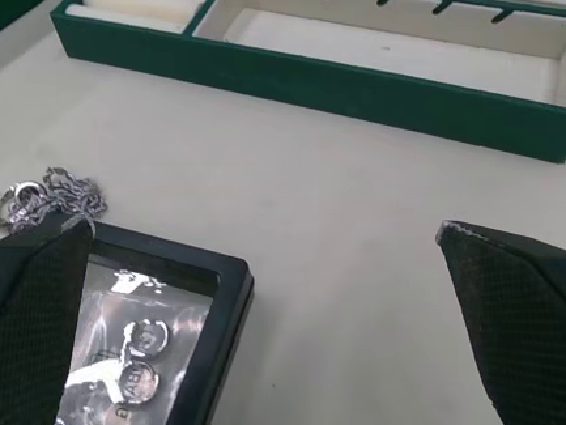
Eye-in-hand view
The range from the camera to the spot at pixel (x=545, y=182) is 0.18 m.
Of the spot at pixel (x=4, y=186) and the spot at pixel (x=340, y=315), the one sitting further away is the spot at pixel (x=4, y=186).
The estimated distance from the spot at pixel (x=4, y=186) to the spot at pixel (x=520, y=88) is 0.20 m.
From the lens, the spot at pixel (x=520, y=88) is about 0.20 m away.
In this image, the depth of the spot at pixel (x=109, y=419) is roughly 0.13 m.
The spot at pixel (x=263, y=186) has a depth from the camera of 0.18 m.
The straight-line distance between the spot at pixel (x=340, y=315) and the spot at pixel (x=545, y=182) is 0.09 m.
